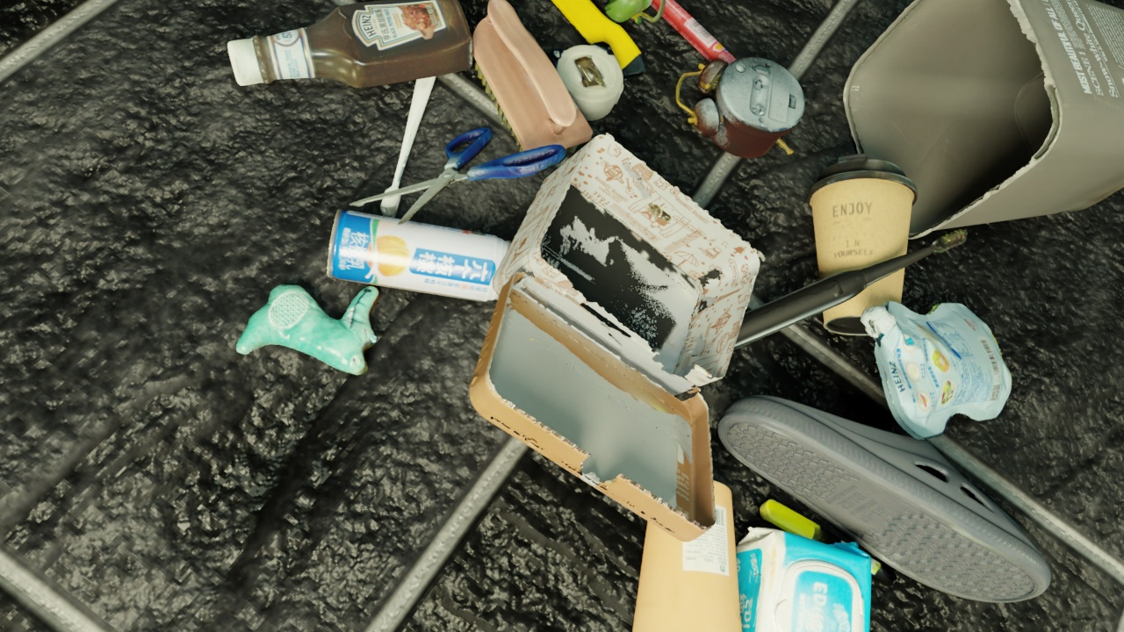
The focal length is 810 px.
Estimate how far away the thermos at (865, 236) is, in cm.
70.5
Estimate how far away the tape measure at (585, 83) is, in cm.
73.4
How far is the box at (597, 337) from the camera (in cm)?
57.2
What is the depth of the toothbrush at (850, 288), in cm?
65.4
